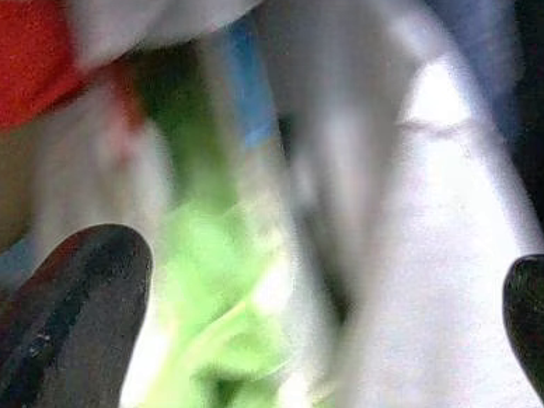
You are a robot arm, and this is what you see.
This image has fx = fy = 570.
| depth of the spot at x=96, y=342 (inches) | 3.1 |
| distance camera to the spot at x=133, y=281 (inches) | 3.8 |
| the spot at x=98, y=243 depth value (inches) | 3.5 |
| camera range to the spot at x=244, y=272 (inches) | 10.1 |
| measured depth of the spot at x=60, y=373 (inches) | 2.6 |
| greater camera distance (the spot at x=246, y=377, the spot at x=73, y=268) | spot at x=246, y=377 |
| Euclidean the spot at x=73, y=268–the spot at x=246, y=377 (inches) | 7.3 |
